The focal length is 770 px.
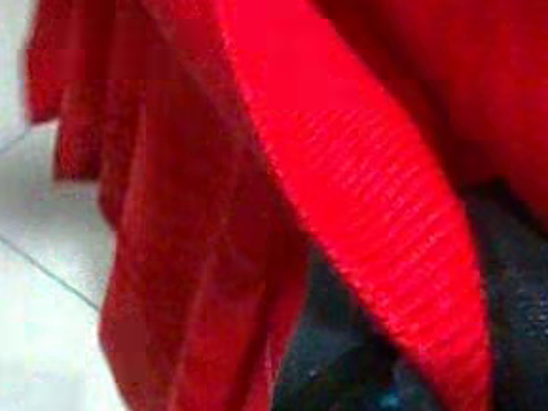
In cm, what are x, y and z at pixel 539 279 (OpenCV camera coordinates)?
(2.1, 0.6, 5.8)

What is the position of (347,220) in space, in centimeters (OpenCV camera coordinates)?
(0.6, 0.1, 5.9)

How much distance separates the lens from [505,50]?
2.35 inches

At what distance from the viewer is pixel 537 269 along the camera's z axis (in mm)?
58

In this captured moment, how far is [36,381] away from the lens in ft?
2.641

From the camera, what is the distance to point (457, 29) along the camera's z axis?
2.53 inches

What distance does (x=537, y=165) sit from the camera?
0.201 feet

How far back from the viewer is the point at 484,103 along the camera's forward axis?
0.209ft

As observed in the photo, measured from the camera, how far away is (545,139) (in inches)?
2.34

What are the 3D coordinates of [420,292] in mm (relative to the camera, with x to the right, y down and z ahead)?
(11, 6, 56)

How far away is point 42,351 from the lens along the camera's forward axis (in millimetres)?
818

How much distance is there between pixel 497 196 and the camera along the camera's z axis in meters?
0.066
